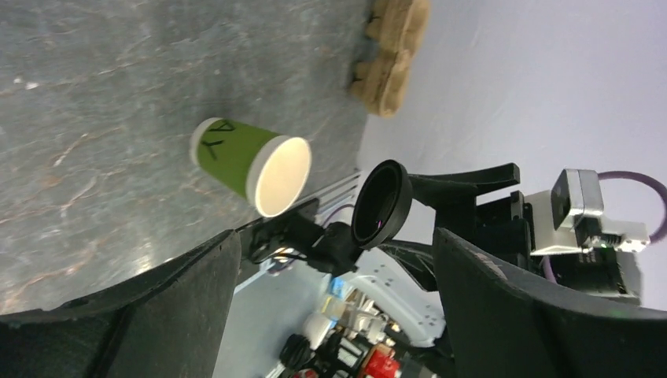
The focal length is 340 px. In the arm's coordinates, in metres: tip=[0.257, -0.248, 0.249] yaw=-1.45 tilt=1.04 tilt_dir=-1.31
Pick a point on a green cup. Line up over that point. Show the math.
Green cup: pixel (256, 159)
Going straight down, the gripper lands at: (43, 97)
Offset right in the picture ≈ 0.096 m
Offset up in the picture ≈ -0.084 m
Picture right, in the arm's axes = (cos(yaw), sin(yaw)) = (cos(-1.45), sin(-1.45)) = (0.121, -0.993)
Picture up, in the arm's axes = (-sin(yaw), cos(yaw)) = (0.993, 0.121)
Move = offset right × picture right + offset up × picture up = 0.096 × (0.121, -0.993) + (-0.084) × (0.993, 0.121) = (-0.072, -0.105) m
Goal = tip + move = (0.257, -0.248) + (-0.072, -0.105) = (0.185, -0.353) m
Distance to move = √((-0.072)² + (-0.105)²) = 0.127 m
Lined up already (within 0.02 m)? 0.127 ≥ 0.02, so no
